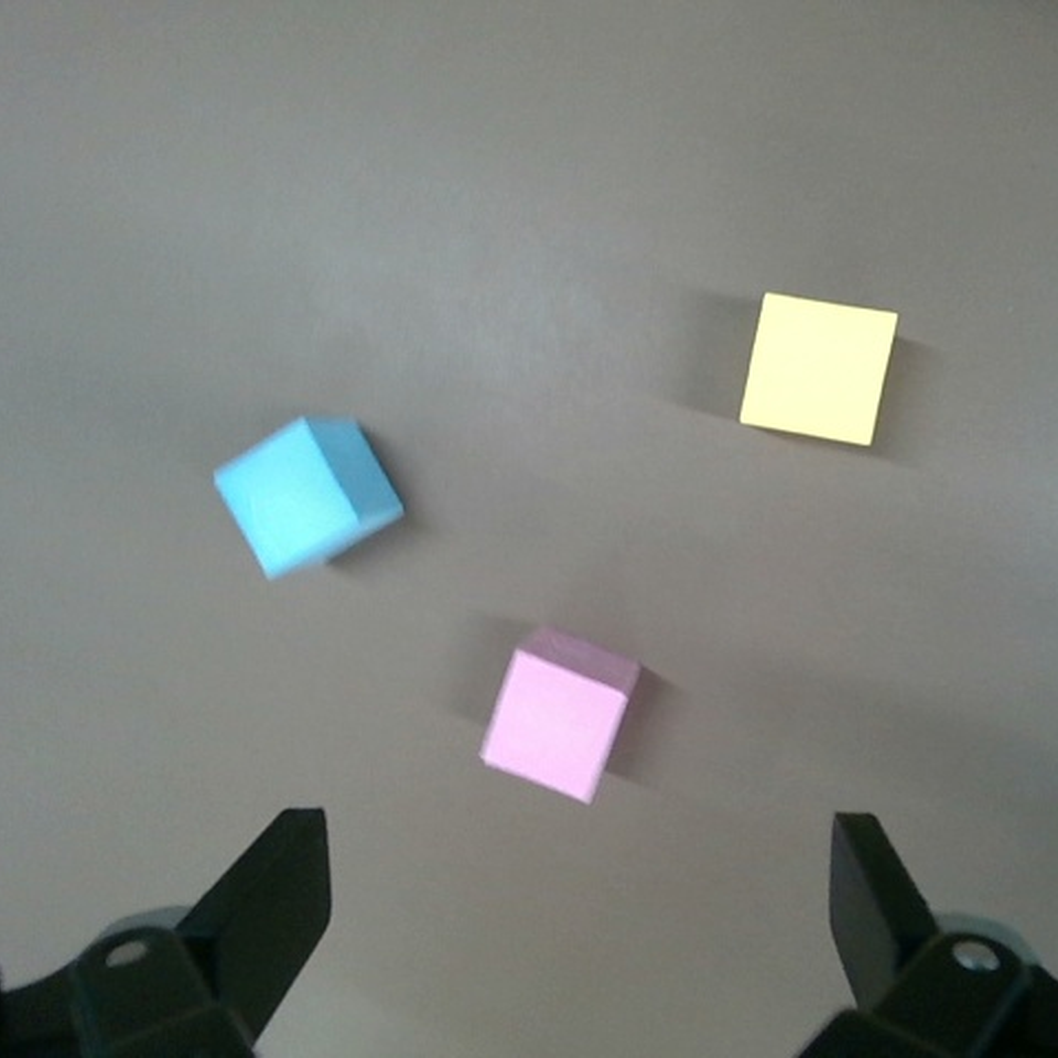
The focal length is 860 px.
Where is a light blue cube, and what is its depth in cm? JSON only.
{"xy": [311, 492], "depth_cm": 43.4}
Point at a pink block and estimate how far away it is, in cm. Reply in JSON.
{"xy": [556, 710], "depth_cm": 43.3}
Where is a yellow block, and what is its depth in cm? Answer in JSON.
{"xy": [818, 366], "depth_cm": 39.1}
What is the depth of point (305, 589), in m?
0.51
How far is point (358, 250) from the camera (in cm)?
47.7
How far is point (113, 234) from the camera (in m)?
0.49
